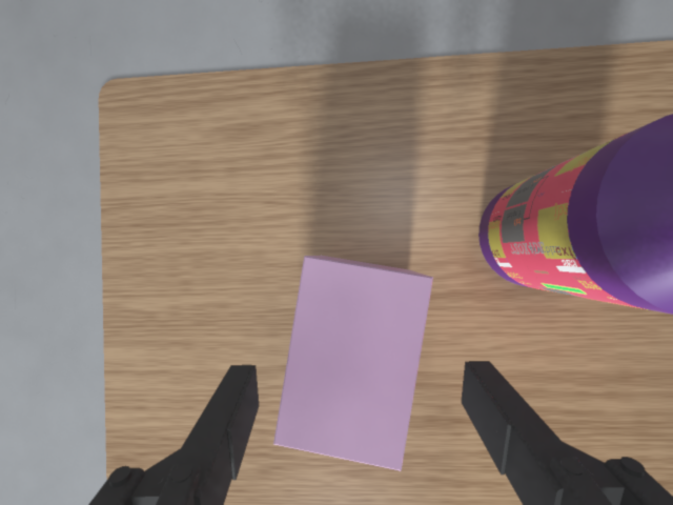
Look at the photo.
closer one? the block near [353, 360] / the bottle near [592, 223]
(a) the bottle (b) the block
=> a
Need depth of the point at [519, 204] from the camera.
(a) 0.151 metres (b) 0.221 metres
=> a
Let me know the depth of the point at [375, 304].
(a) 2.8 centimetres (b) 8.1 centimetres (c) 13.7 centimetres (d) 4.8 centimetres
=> c
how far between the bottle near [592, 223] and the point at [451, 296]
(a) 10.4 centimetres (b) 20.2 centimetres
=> a
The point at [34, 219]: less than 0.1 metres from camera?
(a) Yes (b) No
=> b
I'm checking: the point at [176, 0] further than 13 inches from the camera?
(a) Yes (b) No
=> b
